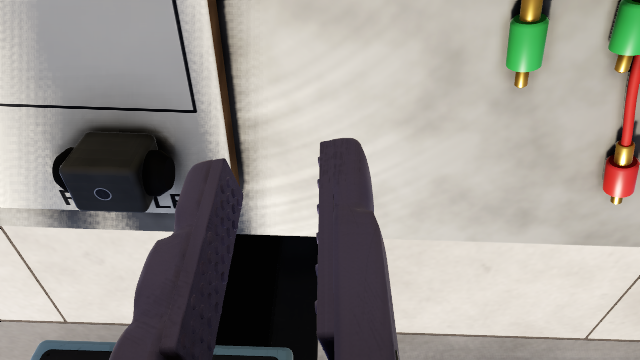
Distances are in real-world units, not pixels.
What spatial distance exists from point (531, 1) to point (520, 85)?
0.04 metres

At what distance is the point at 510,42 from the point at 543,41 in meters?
0.01

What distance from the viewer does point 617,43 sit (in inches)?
8.17

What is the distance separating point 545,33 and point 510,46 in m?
0.02

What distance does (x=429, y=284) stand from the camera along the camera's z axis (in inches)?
69.78

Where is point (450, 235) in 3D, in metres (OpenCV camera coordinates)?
(0.099, 0.042, 0.319)

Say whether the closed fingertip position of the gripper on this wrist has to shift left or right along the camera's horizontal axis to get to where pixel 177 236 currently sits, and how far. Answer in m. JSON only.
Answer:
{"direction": "left", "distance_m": 0.034}

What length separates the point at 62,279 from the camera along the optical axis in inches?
70.77

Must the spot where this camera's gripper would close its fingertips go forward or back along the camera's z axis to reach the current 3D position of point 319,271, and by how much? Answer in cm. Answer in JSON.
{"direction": "back", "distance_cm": 3.5}

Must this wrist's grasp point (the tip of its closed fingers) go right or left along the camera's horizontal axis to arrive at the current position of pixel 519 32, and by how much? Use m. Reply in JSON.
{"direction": "right", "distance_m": 0.095}

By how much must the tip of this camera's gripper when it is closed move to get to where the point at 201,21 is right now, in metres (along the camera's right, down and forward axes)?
(-0.056, -0.069, 0.079)

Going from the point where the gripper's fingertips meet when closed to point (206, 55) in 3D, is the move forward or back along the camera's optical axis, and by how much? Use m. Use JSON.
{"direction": "forward", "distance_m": 0.090}

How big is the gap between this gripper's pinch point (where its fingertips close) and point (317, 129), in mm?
142

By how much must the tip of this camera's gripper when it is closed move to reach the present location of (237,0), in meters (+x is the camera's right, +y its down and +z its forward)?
(-0.042, -0.084, 0.090)

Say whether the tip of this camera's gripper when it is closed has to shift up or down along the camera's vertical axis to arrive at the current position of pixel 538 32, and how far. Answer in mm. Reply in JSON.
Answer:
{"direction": "up", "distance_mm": 65}

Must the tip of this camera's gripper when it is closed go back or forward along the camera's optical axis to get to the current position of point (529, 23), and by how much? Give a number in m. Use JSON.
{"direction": "forward", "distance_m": 0.081}

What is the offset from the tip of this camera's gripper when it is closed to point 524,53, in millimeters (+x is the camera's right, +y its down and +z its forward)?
(99, -57, 88)

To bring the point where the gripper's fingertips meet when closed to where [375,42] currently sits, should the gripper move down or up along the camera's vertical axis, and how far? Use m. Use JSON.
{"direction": "up", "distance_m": 0.067}

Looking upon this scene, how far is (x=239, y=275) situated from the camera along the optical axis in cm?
96.8

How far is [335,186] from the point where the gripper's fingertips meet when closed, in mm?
21
